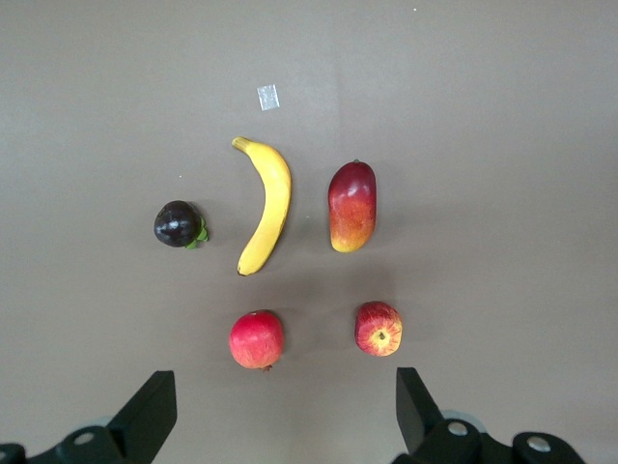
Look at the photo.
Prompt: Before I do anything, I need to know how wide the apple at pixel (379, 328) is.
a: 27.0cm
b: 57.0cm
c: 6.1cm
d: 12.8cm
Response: c

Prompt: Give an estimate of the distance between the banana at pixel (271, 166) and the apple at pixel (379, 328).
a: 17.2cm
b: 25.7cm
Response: b

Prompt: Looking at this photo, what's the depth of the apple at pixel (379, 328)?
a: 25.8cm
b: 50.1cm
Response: b

